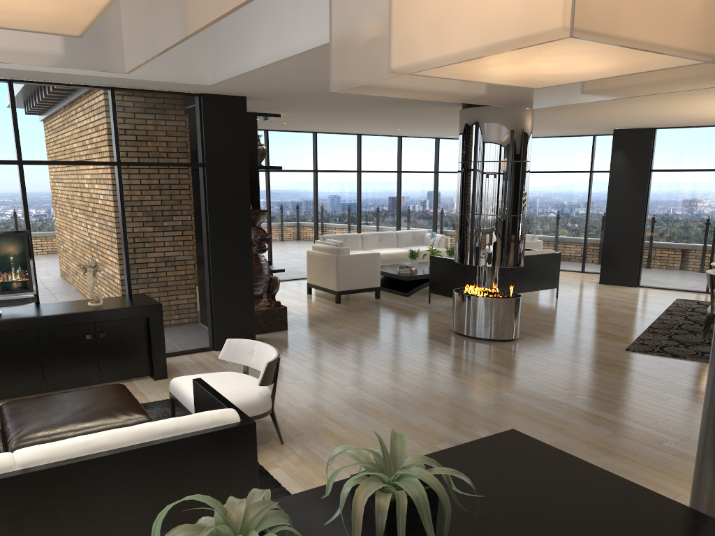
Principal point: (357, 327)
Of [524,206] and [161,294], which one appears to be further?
[524,206]

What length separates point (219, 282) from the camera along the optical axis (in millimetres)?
6788

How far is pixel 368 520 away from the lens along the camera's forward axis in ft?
4.56

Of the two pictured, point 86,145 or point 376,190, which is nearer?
point 86,145

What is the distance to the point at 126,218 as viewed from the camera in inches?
245

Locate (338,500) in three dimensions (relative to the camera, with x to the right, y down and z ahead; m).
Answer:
(-0.05, 0.45, 1.61)

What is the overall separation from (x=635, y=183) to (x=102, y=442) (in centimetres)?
1045

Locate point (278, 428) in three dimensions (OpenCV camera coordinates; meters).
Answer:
(-0.57, 0.74, 4.47)

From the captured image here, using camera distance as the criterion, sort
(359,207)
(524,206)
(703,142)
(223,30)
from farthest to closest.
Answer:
(359,207), (703,142), (524,206), (223,30)

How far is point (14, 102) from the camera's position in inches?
216

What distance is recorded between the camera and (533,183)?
13059 millimetres

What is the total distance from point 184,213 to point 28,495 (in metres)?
4.50

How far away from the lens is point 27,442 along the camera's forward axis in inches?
138

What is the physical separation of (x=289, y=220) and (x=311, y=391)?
655 centimetres

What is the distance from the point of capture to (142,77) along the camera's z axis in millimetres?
5450

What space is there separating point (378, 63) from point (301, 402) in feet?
14.8

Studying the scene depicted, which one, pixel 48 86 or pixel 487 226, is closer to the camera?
pixel 48 86

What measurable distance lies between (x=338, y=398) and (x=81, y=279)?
288 centimetres

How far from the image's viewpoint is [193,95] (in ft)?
20.8

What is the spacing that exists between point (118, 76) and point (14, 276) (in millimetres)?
1961

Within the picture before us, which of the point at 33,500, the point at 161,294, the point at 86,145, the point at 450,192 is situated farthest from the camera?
the point at 450,192

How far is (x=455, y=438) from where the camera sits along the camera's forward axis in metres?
4.60

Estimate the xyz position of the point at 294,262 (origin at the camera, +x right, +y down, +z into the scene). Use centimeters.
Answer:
(-121, -124, 1180)
